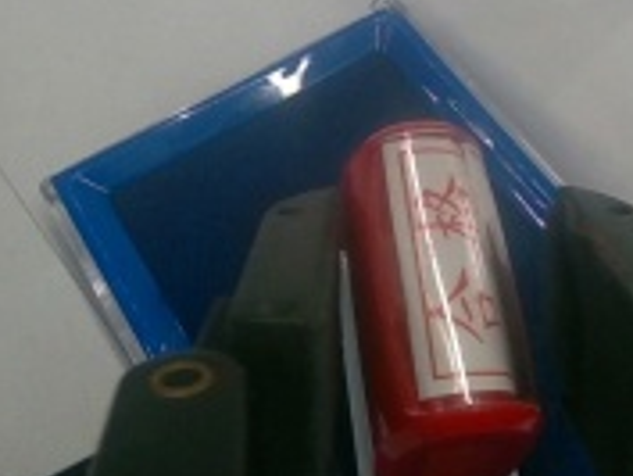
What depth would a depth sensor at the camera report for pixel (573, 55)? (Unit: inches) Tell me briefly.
In camera coordinates, pixel (573, 55) has a depth of 7.2 in.
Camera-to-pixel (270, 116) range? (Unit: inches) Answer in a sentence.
As far as I can tell, pixel (270, 116) is 6.4 in from the camera.
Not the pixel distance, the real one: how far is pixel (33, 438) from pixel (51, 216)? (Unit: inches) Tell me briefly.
As the crow flies, pixel (33, 438) to pixel (51, 216) is 1.9 in.
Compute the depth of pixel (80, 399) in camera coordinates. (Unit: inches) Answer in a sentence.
From where the picture was taken, pixel (80, 399) is about 6.1 in away.
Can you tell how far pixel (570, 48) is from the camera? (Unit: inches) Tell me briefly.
The distance between the lens and pixel (570, 48) is 7.3 in.
